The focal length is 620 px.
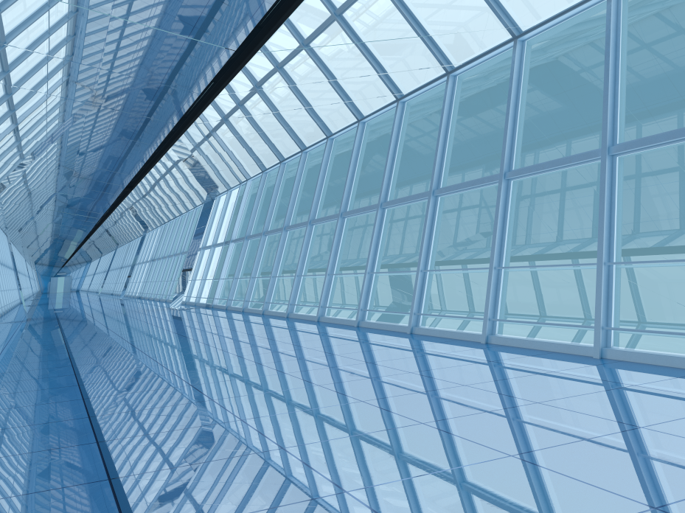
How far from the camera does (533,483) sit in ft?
11.5

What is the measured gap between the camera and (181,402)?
616cm

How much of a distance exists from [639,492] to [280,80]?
7013 millimetres

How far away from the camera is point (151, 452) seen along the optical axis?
4530mm

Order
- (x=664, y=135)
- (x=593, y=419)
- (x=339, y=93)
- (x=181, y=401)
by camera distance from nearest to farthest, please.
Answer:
1. (x=593, y=419)
2. (x=181, y=401)
3. (x=664, y=135)
4. (x=339, y=93)

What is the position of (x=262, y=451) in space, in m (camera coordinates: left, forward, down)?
(0.49, 4.40, 1.13)

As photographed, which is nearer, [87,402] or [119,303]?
[87,402]

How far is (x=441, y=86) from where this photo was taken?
147ft

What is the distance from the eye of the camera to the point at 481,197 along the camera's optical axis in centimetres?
4391

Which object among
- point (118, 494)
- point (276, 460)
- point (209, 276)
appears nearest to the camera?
point (118, 494)

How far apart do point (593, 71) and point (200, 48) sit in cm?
5126

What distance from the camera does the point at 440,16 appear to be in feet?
24.0

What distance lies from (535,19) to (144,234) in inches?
1488

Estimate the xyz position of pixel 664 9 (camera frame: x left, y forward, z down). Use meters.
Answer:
(-29.18, 52.23, -21.37)

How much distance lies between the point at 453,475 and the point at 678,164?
5667cm

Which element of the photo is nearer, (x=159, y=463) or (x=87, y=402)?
(x=159, y=463)

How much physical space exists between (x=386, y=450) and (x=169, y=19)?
4695 mm

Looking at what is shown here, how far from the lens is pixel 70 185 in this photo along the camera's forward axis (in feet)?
62.3

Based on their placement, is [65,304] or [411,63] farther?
[65,304]

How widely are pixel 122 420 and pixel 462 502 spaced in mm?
3209

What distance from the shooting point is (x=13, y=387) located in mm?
7681

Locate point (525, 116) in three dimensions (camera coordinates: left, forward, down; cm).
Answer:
(-1434, 4790, -1052)

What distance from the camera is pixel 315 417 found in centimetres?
524
